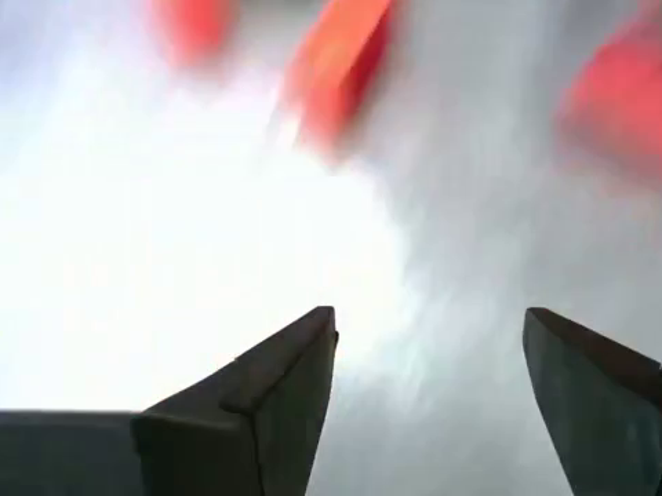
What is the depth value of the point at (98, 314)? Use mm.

168 millimetres

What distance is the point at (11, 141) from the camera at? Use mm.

194 millimetres

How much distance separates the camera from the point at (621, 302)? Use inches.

6.5 inches

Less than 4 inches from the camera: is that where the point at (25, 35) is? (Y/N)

N

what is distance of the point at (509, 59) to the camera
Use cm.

20.9 centimetres

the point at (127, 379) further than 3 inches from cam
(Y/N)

Y

